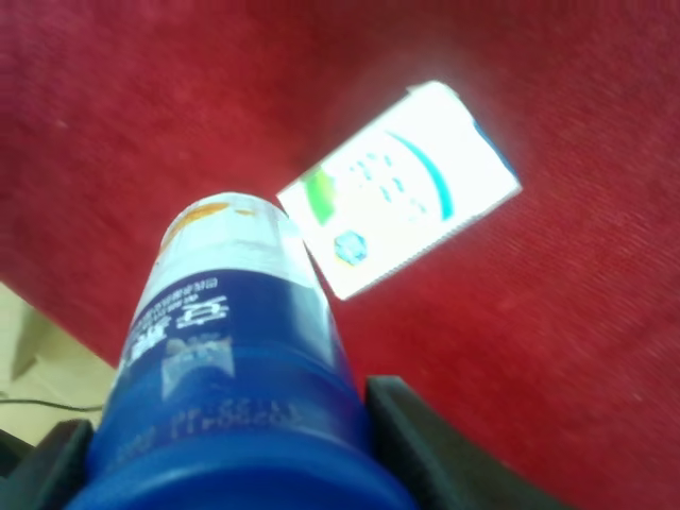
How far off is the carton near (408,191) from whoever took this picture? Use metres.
0.311 metres, roughly.
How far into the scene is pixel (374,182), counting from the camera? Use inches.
12.4 inches, roughly.
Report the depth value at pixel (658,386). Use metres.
Maybe 0.333 metres.
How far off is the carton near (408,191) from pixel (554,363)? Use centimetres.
Best guess: 12.9 centimetres.
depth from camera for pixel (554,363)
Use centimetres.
It's 35.5 centimetres away.
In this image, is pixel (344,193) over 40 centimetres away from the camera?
no
